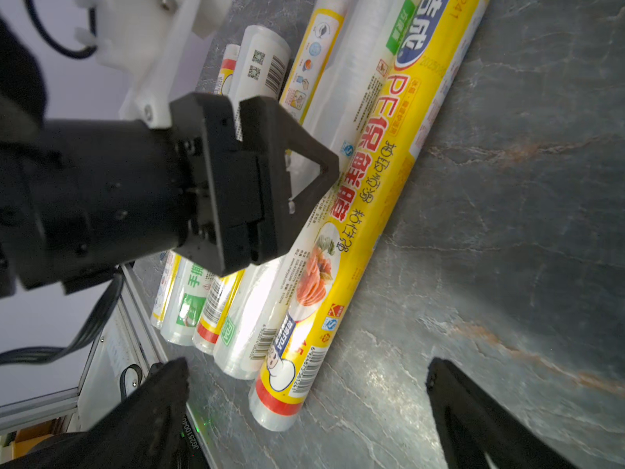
From the viewpoint of this shot, is the surface at (311, 409) under 0.4 m away?
Yep
Which of the yellow roll seen at (366, 183) and the surface at (352, 317) is the camera farther from?
surface at (352, 317)
How far away from the viewer does the surface at (284, 329) sit, in metres? No need to be exact. Digits only.
0.19
Give the depth of the surface at (232, 183) relative to the camera. (in metres) No need to be exact. Digits only.
0.10
the depth at the surface at (272, 101), in metres? No need to be exact. Digits only.
0.11
Measured from the camera, is the surface at (211, 109) farther than the surface at (372, 188)?
Nope
